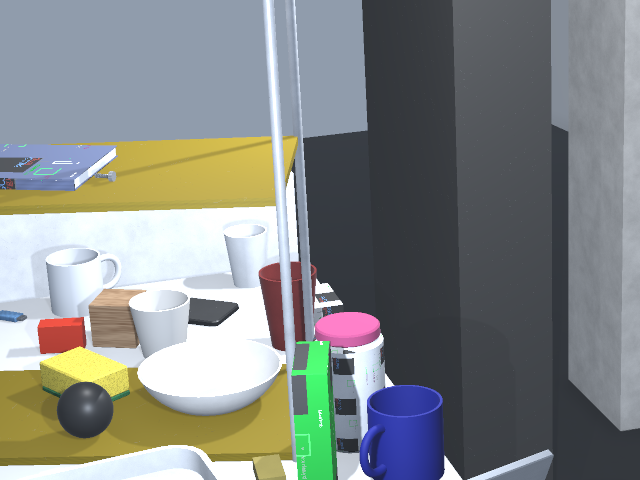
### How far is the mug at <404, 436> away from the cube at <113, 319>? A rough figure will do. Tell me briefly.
approx 2 feet

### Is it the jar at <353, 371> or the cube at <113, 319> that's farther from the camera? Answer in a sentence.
That would be the cube.

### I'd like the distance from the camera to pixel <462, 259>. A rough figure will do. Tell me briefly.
Somewhere near 10 feet.

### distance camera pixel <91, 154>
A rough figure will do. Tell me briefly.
Close to 6 feet.

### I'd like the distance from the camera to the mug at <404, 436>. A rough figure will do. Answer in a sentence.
I'd estimate 5 feet.

